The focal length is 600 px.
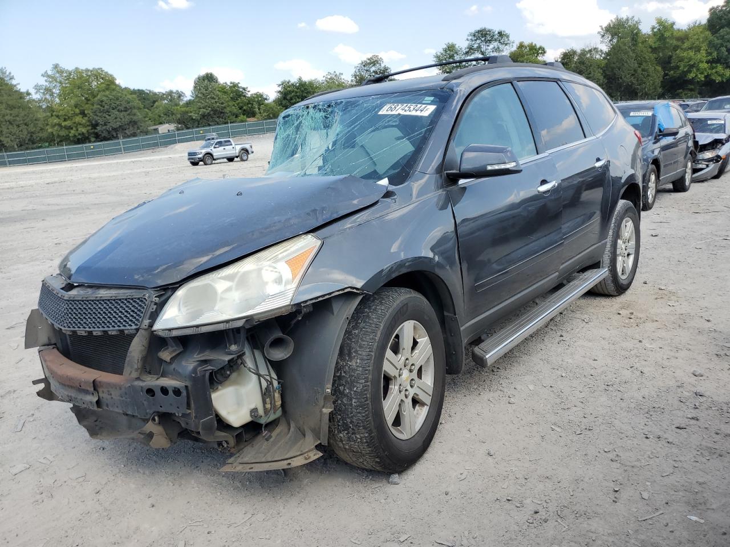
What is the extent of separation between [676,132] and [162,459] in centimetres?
934

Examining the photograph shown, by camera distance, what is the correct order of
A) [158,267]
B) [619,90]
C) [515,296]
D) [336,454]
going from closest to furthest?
[158,267]
[336,454]
[515,296]
[619,90]

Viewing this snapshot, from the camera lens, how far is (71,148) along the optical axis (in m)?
57.5

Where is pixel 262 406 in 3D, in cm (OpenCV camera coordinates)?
(-42, 55, 246)

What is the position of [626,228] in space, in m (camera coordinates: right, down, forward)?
(2.29, -0.39, 5.22)

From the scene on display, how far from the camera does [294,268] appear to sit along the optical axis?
2404mm

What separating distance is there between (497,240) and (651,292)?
282cm

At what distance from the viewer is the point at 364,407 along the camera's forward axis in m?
2.51

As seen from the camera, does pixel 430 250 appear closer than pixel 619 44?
Yes

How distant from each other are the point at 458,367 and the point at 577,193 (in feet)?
5.74

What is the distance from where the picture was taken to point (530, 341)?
14.7 ft

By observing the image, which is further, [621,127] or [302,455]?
[621,127]

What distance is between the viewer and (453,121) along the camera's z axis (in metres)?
3.30

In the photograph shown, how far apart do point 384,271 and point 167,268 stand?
0.92m

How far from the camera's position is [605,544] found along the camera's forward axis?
2.31 metres

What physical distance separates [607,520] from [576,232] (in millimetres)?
2314

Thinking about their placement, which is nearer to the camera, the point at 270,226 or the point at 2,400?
the point at 270,226

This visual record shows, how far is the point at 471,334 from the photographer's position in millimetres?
3344

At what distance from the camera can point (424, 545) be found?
2375mm

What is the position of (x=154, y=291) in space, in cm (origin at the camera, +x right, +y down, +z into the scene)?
(-82, 7, 234)

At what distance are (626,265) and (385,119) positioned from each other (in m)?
2.98

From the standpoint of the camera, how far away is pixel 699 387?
3559 mm

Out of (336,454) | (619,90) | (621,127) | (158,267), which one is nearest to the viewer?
(158,267)
